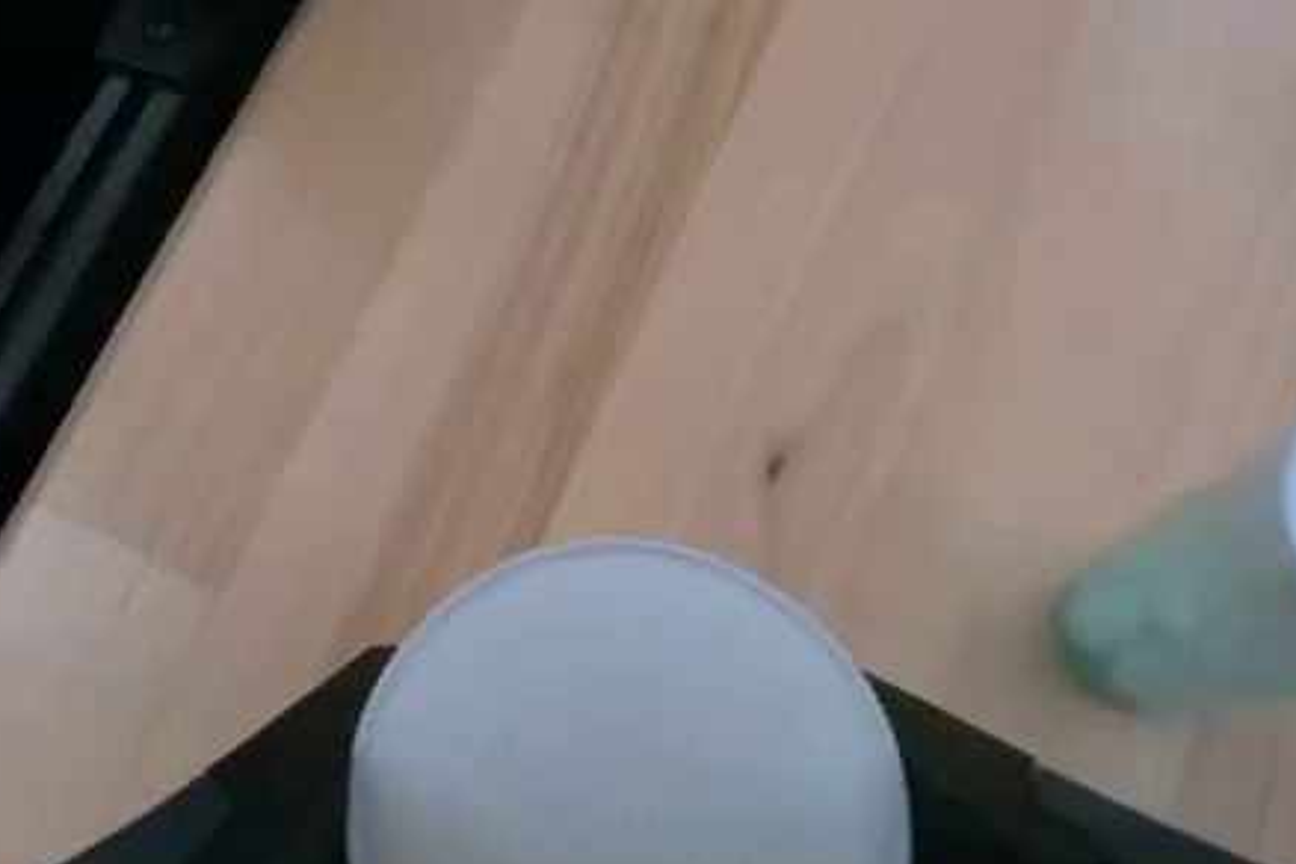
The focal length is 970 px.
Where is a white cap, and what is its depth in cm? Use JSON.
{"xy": [628, 797], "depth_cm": 7.4}
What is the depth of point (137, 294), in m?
0.157
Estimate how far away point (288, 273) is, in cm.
15.4
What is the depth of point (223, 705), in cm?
13.7
